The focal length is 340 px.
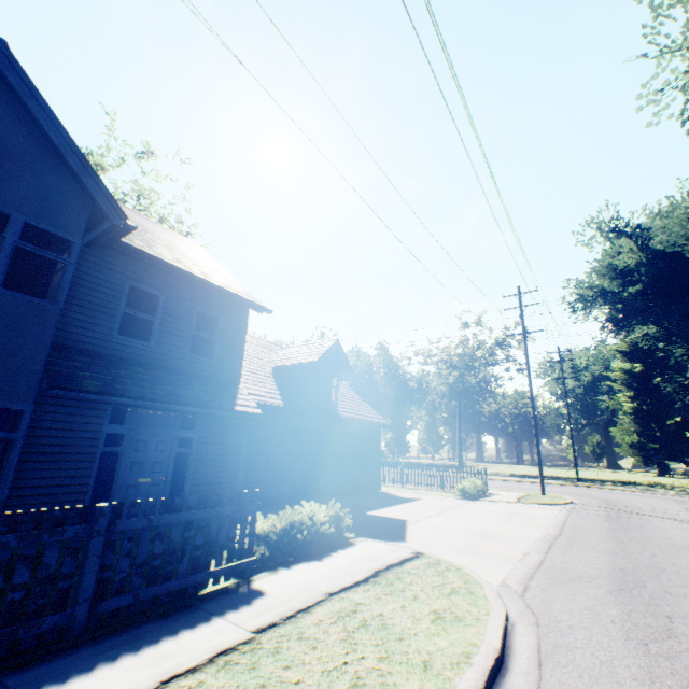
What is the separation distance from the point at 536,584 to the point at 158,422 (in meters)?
13.3

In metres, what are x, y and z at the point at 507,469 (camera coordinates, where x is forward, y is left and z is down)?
(50.56, -23.94, 18.41)

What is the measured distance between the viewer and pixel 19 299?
6.43 metres

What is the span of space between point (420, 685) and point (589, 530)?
985 centimetres

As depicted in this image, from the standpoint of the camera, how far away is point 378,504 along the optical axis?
1336cm

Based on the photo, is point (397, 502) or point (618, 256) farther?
point (618, 256)

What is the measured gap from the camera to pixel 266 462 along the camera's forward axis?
12305mm

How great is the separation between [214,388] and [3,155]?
6726 millimetres

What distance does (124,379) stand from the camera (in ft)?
26.5

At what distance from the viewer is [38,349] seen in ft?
21.5

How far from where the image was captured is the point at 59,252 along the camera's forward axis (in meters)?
7.34

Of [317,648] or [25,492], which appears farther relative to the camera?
[25,492]

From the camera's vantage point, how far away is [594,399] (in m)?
75.8

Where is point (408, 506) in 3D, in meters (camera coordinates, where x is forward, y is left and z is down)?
(13.12, -2.44, 6.17)

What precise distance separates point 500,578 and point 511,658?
245cm

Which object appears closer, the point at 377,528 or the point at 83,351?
the point at 83,351

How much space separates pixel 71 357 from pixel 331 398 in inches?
418

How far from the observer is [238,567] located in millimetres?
5219

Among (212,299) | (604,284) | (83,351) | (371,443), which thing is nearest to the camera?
(83,351)

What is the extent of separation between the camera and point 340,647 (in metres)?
3.44

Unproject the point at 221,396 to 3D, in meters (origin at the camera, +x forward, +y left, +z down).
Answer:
(10.14, 3.63, 1.54)

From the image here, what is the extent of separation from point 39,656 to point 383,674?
3.11 meters

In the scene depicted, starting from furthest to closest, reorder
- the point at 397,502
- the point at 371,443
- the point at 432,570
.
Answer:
the point at 371,443 > the point at 397,502 > the point at 432,570
